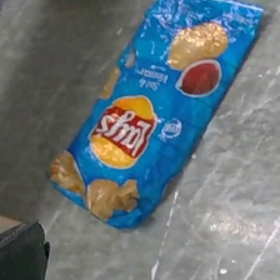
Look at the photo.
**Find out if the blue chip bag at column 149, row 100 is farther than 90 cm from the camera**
no

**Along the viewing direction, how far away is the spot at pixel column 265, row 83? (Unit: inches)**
approximately 21.9 in

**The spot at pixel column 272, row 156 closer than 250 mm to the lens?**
no

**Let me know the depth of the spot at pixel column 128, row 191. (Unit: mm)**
approximately 564 mm

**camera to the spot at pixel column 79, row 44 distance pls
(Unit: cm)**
approximately 78.7 cm

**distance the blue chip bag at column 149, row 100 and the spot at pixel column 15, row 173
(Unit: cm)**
approximately 26.6 cm

